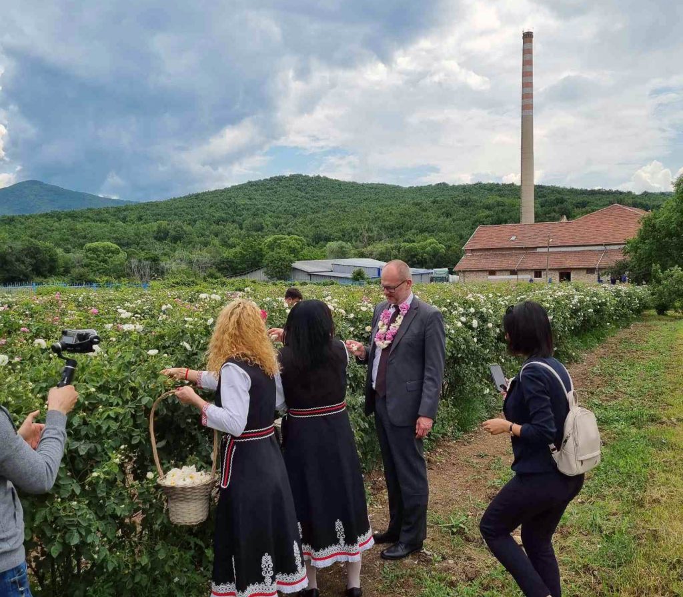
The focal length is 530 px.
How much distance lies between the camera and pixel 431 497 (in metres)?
5.02

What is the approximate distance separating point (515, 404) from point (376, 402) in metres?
1.25

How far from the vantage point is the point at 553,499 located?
2732 millimetres

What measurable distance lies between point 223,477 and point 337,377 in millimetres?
853

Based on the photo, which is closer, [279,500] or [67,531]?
[67,531]

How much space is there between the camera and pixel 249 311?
2844mm

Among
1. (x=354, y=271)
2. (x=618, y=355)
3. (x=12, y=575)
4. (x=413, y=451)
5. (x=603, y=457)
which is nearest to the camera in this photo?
(x=12, y=575)

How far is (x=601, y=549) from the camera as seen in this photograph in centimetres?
391

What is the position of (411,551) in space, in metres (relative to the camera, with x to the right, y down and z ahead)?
(0.51, 1.83, 3.88)

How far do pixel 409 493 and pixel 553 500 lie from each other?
49.1 inches

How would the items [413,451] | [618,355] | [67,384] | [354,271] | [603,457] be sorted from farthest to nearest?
[354,271] → [618,355] → [603,457] → [413,451] → [67,384]

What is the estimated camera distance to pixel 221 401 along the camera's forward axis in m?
2.68

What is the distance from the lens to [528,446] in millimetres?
2799

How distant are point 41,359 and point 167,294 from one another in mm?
9266

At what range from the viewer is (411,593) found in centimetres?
347

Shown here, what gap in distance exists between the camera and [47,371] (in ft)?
8.71

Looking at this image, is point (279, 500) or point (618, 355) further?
point (618, 355)

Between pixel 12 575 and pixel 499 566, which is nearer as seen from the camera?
pixel 12 575

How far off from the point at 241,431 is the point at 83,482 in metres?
0.74

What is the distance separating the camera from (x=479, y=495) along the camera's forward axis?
5035 millimetres

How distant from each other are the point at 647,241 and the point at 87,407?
36341mm

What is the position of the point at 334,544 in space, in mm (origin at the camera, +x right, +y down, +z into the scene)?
(-42, 1479, 3213)

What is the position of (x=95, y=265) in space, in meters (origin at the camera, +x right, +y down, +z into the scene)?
(-29.99, -4.06, 65.06)
